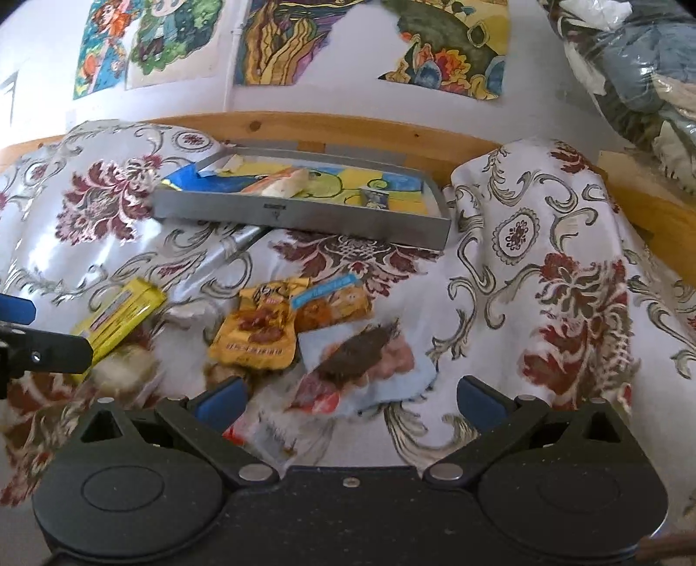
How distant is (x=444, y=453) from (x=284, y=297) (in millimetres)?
167

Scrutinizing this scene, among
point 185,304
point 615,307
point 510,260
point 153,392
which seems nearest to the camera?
point 615,307

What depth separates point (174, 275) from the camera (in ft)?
0.860

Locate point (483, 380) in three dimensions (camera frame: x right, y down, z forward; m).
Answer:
(0.094, 0.057, 0.213)

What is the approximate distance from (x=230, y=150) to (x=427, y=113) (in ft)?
1.213

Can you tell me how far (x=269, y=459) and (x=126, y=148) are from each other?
19.16 inches

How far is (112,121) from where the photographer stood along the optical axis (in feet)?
1.287

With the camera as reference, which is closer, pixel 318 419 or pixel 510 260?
pixel 318 419

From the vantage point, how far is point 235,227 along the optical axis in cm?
35.4

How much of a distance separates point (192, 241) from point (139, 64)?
0.597 meters

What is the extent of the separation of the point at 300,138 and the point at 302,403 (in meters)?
0.481

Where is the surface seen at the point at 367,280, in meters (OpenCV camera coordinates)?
(0.014, -0.017, 0.284)

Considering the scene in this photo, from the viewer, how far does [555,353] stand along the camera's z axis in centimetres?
17.8

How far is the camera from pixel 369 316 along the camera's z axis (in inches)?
10.14

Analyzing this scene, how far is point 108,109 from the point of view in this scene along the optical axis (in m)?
0.539

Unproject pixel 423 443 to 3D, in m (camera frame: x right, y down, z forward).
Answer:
(0.042, 0.083, 0.173)

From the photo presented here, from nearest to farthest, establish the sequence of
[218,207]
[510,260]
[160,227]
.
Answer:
1. [510,260]
2. [218,207]
3. [160,227]

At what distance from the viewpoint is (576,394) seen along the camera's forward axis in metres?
0.164

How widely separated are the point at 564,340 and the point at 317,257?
0.226 meters

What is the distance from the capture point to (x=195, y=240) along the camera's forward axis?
347mm

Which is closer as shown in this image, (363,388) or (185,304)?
(363,388)

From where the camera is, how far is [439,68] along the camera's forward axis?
0.489 m

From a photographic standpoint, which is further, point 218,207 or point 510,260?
point 218,207
